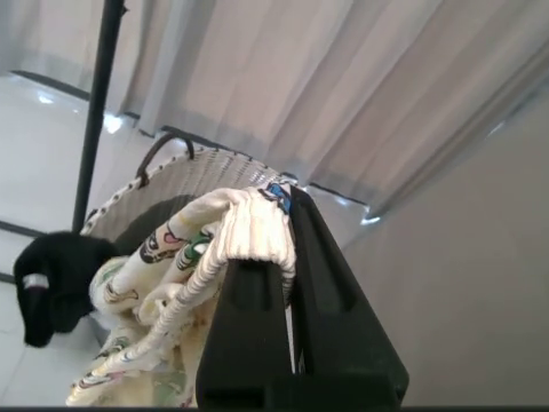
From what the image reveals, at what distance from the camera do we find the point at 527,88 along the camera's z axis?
130.7cm

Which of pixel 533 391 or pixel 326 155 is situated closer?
pixel 533 391

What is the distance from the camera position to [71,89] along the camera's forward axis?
4.341 ft

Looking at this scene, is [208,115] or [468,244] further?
[208,115]

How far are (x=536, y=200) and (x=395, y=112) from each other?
2.068 feet

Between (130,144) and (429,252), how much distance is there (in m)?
1.08

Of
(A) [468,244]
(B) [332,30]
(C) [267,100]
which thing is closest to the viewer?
(A) [468,244]

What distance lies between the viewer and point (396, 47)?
48.05 inches

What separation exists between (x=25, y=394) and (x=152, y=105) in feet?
3.15

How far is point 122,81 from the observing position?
4.205 ft

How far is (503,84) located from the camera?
1338 mm

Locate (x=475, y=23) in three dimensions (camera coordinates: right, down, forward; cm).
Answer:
(63.6, -58.2, 122.4)

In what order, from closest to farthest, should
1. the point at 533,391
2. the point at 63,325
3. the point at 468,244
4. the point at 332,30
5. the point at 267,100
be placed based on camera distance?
the point at 63,325
the point at 533,391
the point at 468,244
the point at 332,30
the point at 267,100

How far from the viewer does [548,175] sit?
3.130ft

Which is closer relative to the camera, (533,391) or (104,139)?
(533,391)

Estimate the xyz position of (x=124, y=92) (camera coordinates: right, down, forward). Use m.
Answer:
(-0.547, -0.412, 1.298)

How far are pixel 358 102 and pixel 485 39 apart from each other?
17.31 inches

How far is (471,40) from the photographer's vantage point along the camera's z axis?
126.4 centimetres

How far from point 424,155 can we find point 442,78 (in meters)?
0.32

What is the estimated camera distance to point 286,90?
4.485 feet

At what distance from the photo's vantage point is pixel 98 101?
23.36 inches

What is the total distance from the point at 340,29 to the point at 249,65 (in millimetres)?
326

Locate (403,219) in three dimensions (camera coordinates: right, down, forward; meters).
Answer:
(0.438, 0.045, 1.316)
